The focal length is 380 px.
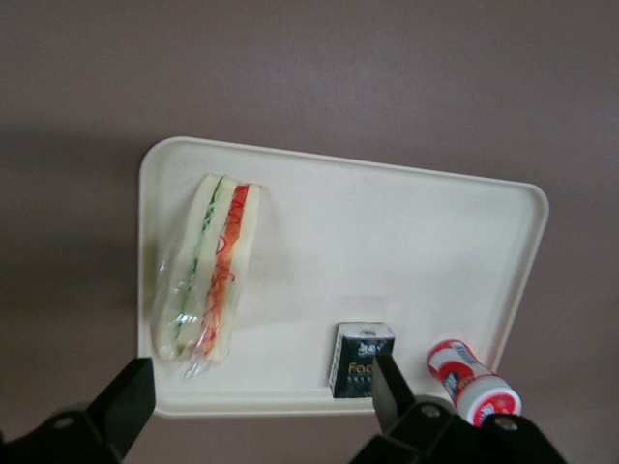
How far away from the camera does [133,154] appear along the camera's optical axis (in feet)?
0.980

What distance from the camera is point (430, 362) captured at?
0.408 meters

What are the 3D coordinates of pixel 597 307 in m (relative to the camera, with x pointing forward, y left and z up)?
(0.439, -0.336, -0.084)

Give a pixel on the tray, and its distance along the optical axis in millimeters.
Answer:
(416,243), 369 millimeters

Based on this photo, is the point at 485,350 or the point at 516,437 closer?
the point at 516,437

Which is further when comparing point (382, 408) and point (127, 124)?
point (127, 124)

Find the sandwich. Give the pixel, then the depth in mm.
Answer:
(205, 272), 303 mm

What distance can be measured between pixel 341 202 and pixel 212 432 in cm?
27.7

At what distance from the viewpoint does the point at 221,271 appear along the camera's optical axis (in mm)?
305

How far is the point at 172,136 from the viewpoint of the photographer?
30.1 centimetres

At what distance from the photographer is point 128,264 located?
0.324 m

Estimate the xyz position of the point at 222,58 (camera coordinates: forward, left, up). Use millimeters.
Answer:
(290, 69, 139)

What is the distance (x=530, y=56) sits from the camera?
334 millimetres

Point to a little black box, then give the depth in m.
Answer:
(360, 361), 0.369 m

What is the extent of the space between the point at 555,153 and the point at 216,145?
0.325 meters

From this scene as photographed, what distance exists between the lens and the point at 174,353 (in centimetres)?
31.3

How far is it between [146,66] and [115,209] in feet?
0.380

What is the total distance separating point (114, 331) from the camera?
1.115 ft

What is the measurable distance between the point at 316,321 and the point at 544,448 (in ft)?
0.957

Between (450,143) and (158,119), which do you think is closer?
(158,119)
